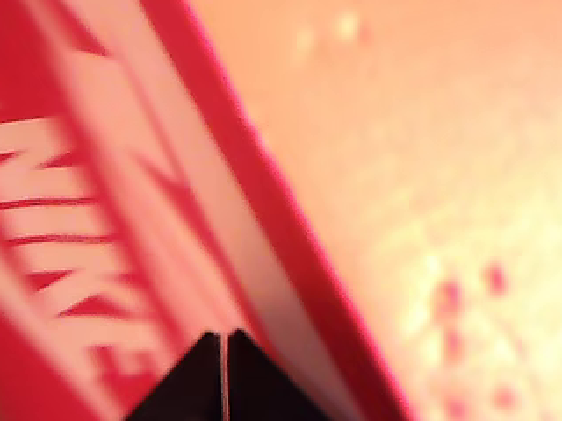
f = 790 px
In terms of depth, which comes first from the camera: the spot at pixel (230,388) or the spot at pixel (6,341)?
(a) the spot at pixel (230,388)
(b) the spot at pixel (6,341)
a
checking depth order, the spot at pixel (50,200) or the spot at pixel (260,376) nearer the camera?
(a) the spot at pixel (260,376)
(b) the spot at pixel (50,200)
a
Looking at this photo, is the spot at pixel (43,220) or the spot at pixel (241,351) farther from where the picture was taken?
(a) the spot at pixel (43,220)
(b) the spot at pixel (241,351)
a
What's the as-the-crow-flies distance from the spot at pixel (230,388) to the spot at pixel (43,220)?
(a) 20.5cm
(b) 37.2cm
a
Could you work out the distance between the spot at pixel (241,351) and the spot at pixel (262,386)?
1.3cm
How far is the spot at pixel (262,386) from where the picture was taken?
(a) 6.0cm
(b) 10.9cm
b
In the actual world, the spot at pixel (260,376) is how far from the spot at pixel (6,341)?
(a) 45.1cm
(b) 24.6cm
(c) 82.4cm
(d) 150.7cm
b
